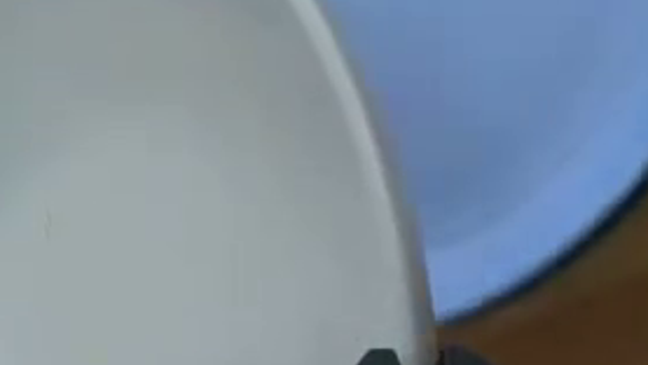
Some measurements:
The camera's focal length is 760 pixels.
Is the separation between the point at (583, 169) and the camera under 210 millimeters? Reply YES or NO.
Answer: YES.
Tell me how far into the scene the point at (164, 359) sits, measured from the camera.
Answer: 147 millimeters.
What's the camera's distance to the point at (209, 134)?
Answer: 133 millimeters.
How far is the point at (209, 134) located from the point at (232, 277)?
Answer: 25 millimeters.
